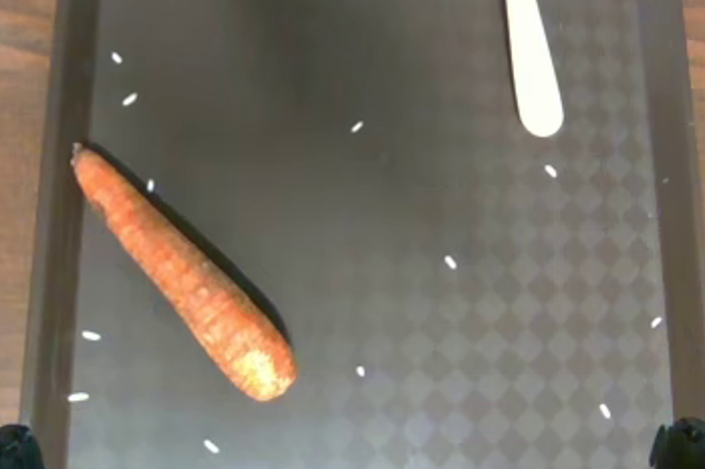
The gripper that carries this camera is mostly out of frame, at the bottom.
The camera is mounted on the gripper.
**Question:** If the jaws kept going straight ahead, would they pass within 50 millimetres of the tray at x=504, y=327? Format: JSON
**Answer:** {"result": false}

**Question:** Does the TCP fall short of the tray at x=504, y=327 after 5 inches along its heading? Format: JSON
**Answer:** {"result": true}

